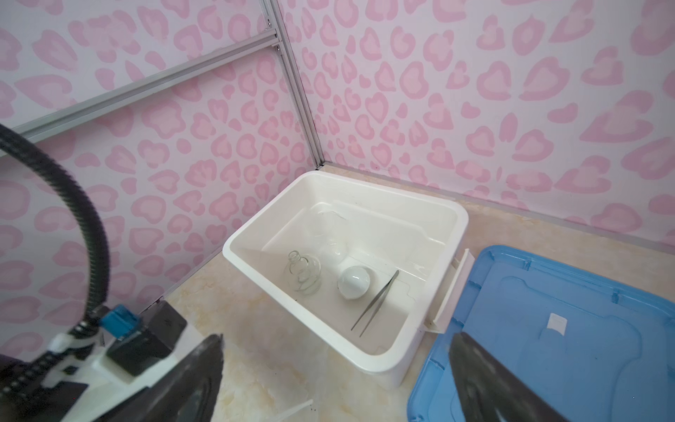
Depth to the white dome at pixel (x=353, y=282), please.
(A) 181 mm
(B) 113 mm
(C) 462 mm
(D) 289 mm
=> C
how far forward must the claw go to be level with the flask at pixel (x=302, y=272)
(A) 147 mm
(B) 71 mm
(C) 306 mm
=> C
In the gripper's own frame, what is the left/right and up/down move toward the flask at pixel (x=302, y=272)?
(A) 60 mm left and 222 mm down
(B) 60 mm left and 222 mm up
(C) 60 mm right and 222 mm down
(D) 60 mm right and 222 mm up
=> A
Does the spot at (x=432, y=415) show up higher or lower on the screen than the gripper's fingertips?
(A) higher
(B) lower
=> B
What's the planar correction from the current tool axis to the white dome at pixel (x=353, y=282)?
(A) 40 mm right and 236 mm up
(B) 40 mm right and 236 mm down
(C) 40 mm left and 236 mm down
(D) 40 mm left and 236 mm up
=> B
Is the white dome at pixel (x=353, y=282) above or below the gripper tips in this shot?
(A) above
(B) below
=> A
